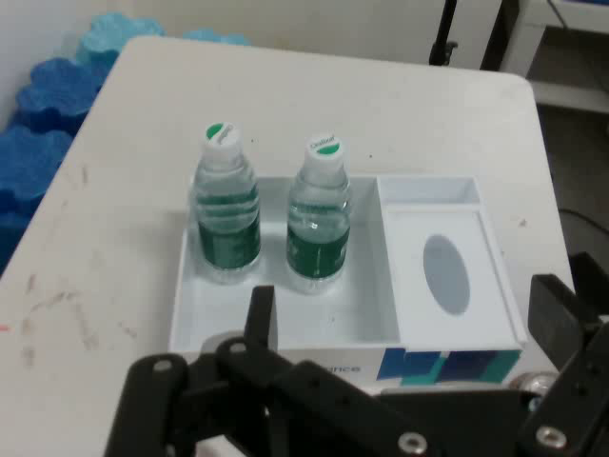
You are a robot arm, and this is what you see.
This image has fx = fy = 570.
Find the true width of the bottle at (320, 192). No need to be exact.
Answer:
Somewhere near 5 cm.
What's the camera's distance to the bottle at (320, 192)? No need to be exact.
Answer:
48 cm or so.
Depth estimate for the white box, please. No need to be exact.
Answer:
It's roughly 50 cm from the lens.
